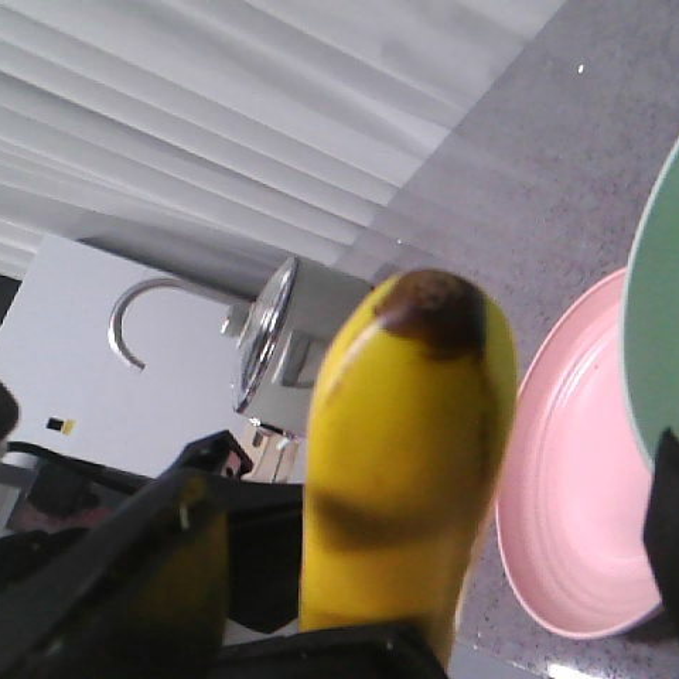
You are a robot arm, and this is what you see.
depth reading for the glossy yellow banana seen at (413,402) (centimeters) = 10
